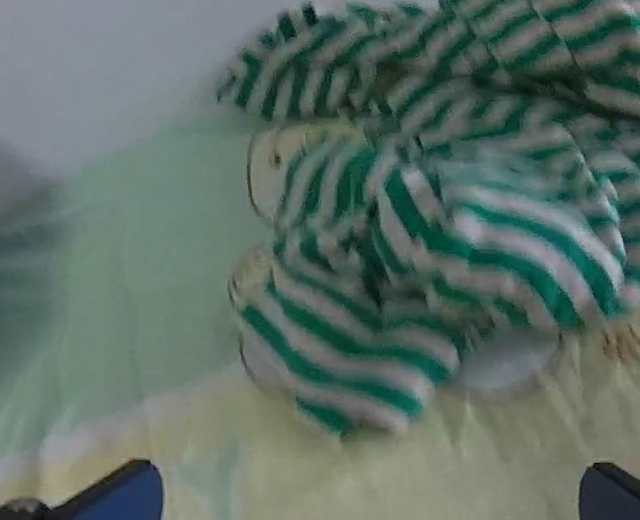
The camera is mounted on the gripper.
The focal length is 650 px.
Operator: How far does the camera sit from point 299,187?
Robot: 14.1 inches
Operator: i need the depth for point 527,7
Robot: 12.2 inches
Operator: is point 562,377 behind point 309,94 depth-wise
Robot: No
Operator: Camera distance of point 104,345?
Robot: 13.8 inches
